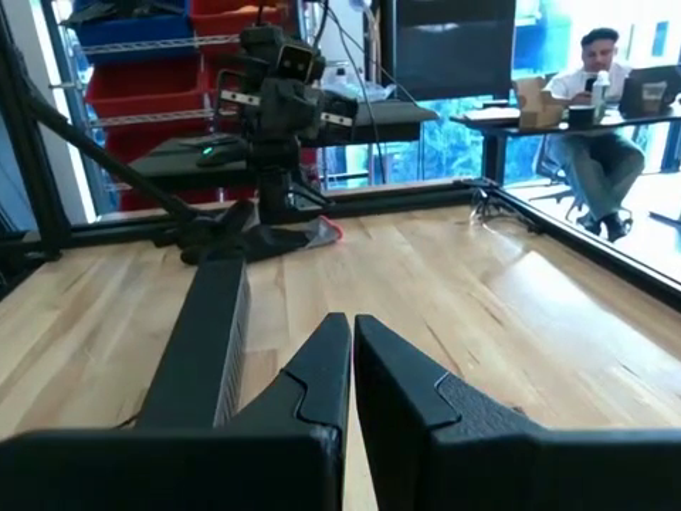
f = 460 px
Operator: Check which of the point at (678, 169) and the point at (495, 324) is farther from the camera.
Robot: The point at (678, 169), I'd say.
Operator: Check which of the point at (197, 108) and the point at (639, 27) is farther from the camera.
Robot: The point at (639, 27), I'd say.
Operator: Check which of the point at (172, 259) and the point at (149, 322) is farther from the camera.
Robot: The point at (172, 259), I'd say.
Operator: Find the depth of the point at (27, 168).
Robot: Roughly 656 millimetres from the viewpoint.
